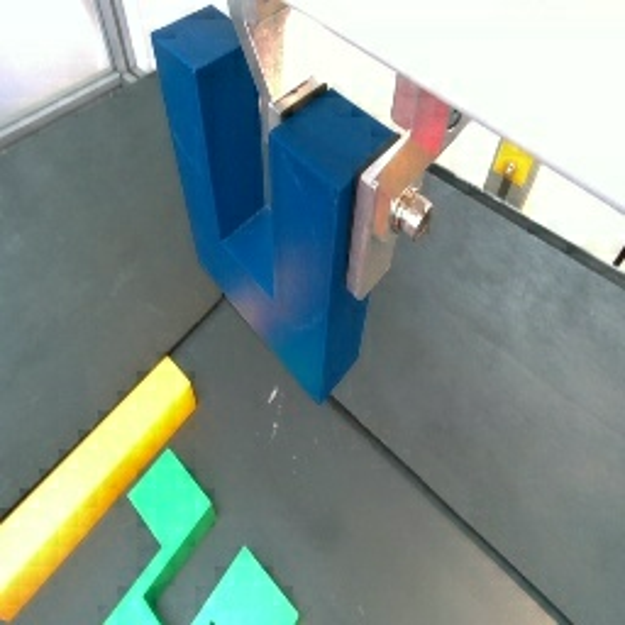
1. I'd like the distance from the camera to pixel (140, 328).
It's about 418mm away.
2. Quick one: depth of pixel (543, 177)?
Around 397mm.
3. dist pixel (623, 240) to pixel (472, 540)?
I'd say 272mm.
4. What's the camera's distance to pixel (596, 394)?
316mm or so.
